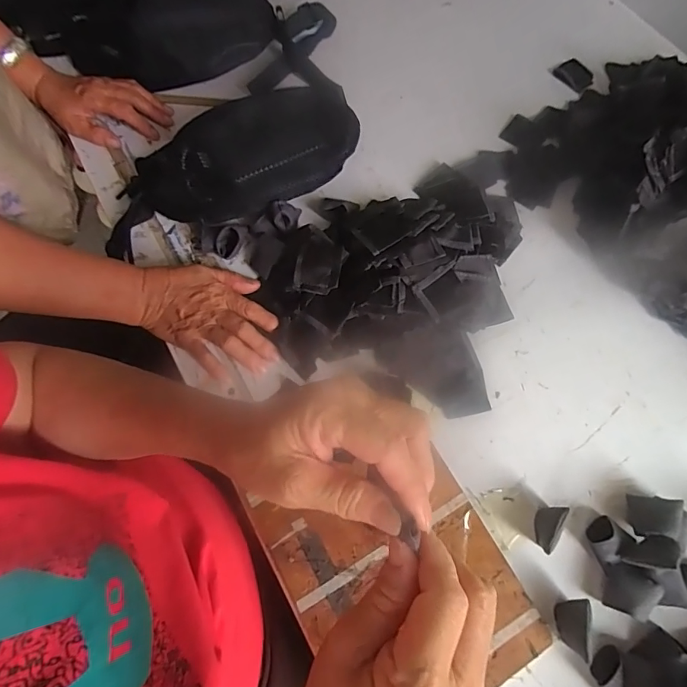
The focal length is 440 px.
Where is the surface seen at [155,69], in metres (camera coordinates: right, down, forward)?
(-0.265, -0.393, 0.633)

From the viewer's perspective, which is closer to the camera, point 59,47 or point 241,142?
point 241,142

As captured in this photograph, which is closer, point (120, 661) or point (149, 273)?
point (120, 661)

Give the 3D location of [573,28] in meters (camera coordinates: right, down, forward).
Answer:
(0.379, -0.519, 0.686)

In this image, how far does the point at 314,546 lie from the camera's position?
1.325 feet

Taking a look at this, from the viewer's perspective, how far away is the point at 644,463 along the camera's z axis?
43.3 centimetres

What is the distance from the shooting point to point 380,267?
0.452 m

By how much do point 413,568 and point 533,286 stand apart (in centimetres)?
39.8

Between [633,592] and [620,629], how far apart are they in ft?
0.123

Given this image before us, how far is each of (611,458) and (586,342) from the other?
124 mm

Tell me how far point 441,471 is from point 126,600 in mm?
270

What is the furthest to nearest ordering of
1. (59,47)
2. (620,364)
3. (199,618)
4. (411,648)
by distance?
1. (59,47)
2. (620,364)
3. (199,618)
4. (411,648)

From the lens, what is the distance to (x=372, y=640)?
19.0 cm

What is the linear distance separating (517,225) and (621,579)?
384 millimetres

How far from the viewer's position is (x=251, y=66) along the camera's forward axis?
624 millimetres

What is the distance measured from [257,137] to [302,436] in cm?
43.8

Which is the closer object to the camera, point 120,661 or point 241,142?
point 120,661

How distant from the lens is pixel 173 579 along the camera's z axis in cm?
34.2

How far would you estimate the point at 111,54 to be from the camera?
24.36 inches

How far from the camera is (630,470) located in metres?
0.430

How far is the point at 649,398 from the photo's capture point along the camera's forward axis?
45.5 cm

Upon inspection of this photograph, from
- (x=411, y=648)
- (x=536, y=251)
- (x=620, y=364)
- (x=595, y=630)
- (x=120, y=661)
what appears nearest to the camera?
(x=411, y=648)

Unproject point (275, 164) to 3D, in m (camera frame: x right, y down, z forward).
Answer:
(-0.077, -0.209, 0.511)
